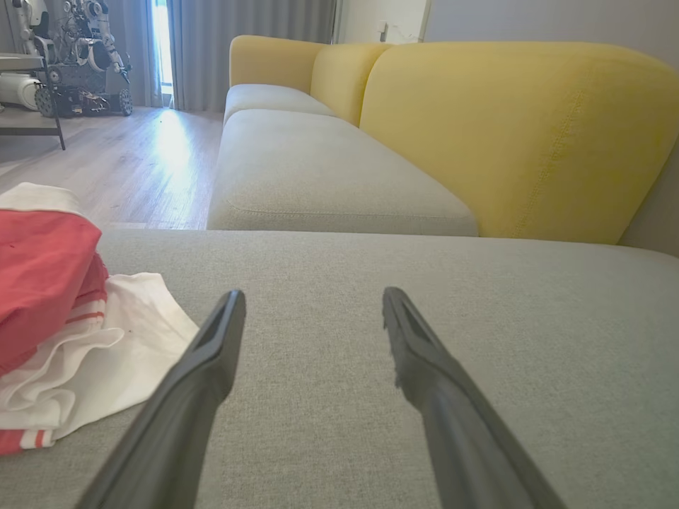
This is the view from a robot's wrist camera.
Between the spot at pixel x=584, y=206 and the spot at pixel x=195, y=123, the nearer to the camera turns out to be the spot at pixel x=584, y=206.
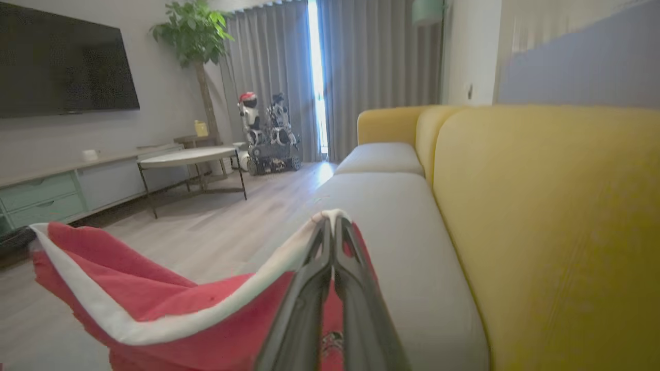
Between the spot at pixel x=124, y=73 and the spot at pixel x=205, y=178, the nearer to the camera turns out to be the spot at pixel x=124, y=73.
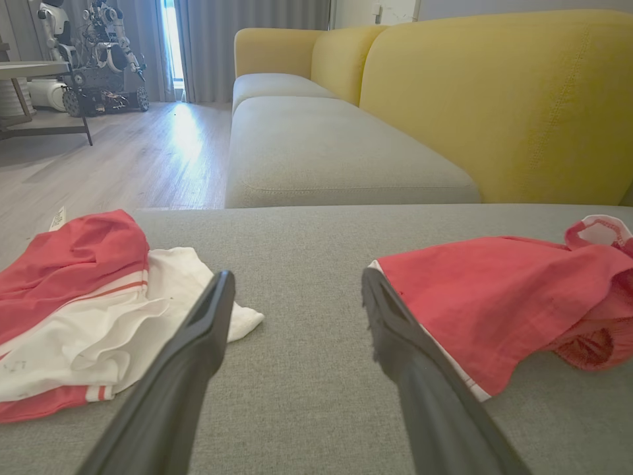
Between the spot at pixel x=125, y=156 and the spot at pixel x=455, y=270, the nearer to the camera turns out to be the spot at pixel x=455, y=270.
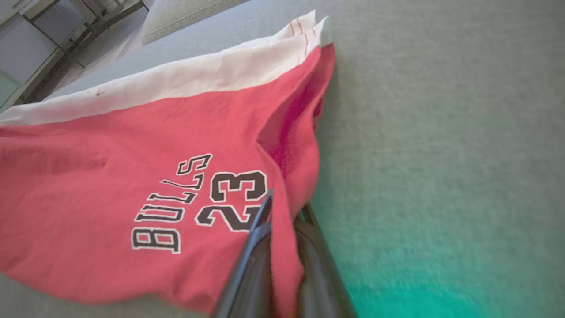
Between the spot at pixel x=408, y=17 and the spot at pixel x=383, y=215, the nearer to the camera turns out to be the spot at pixel x=383, y=215.
